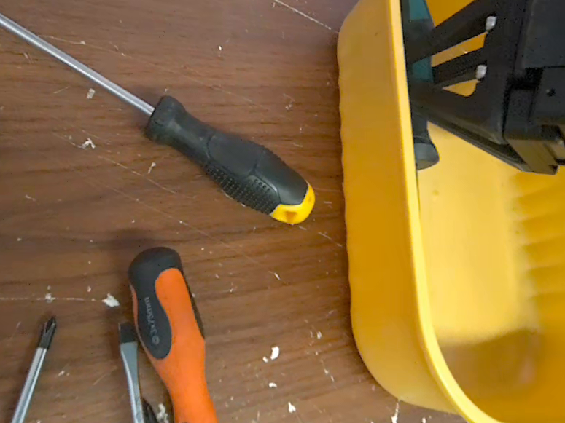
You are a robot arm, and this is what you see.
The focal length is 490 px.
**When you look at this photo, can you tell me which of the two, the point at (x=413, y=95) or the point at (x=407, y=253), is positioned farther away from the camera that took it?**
the point at (x=413, y=95)

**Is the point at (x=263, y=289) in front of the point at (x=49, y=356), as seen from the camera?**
nope

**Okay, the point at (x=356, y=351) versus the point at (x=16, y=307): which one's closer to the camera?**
the point at (x=16, y=307)

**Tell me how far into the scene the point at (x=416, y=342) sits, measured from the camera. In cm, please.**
20.8 cm

